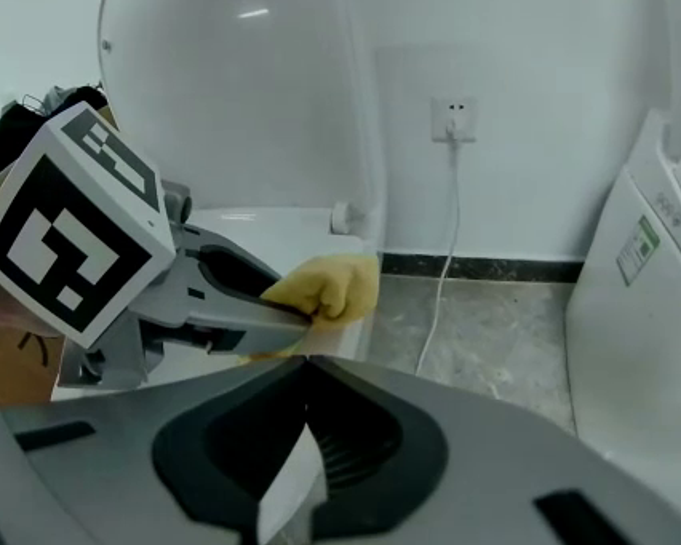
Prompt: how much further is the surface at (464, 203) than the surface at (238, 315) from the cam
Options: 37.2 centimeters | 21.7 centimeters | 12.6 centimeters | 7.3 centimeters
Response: 37.2 centimeters

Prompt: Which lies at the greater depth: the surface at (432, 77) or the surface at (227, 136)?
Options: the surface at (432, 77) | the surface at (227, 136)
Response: the surface at (432, 77)

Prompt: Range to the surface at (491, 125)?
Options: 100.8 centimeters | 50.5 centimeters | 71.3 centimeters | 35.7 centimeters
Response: 35.7 centimeters

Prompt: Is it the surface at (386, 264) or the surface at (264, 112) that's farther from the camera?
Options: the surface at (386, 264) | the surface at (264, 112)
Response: the surface at (386, 264)

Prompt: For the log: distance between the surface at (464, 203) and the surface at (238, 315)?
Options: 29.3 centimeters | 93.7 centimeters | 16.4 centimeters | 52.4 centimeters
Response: 52.4 centimeters

